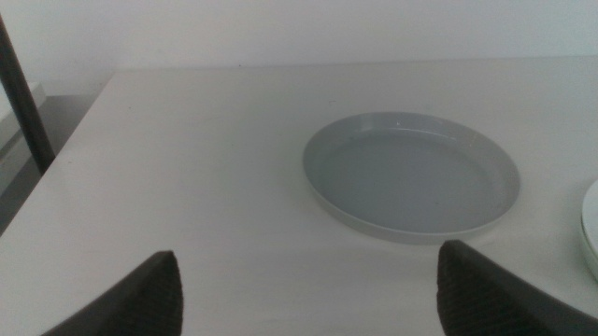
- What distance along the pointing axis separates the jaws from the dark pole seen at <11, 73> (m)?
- approximately 0.270 m
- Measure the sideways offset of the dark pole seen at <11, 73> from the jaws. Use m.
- 0.248 m left
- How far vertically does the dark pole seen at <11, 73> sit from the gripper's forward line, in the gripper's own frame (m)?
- 0.013 m up
